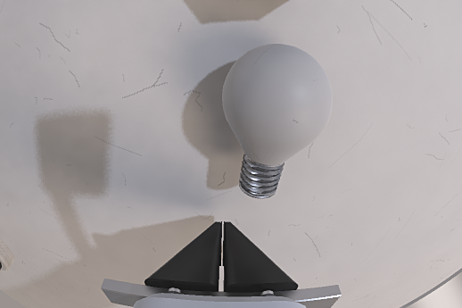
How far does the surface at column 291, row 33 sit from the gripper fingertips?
3.9 in.
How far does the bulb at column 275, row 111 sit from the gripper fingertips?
3.2 in.
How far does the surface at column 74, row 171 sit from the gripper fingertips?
3.7 in.
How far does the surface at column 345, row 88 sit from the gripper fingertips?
3.7 in.
